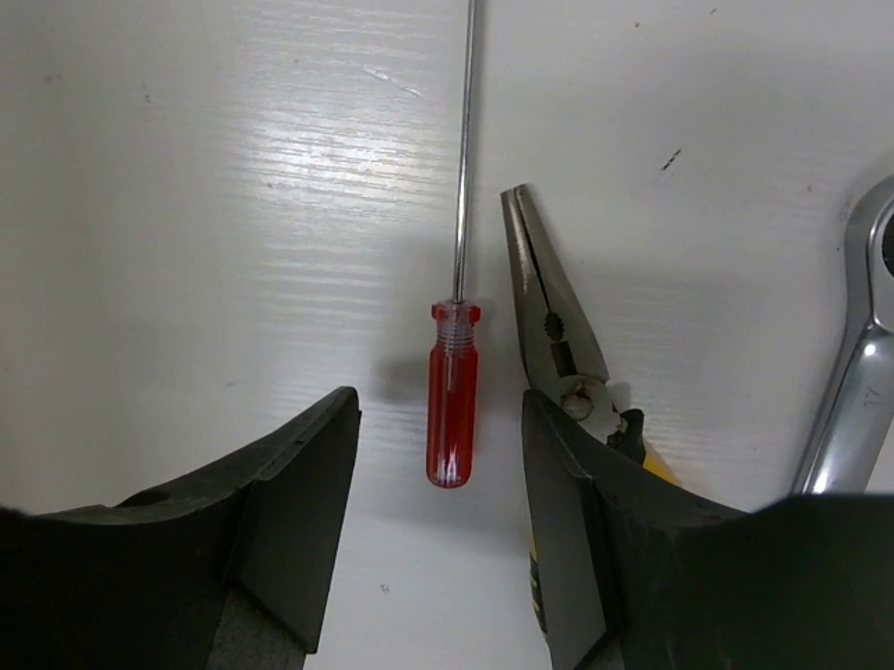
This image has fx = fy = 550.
If the thin red-handled screwdriver seen at column 453, row 412 is handed over to where the silver wrench seen at column 849, row 391 sits, which way does it travel in the image, left or right? right
If x runs from the photo's left edge rightward, is the silver wrench seen at column 849, row 391's x minus the thin red-handled screwdriver seen at column 453, row 412's x negative? no
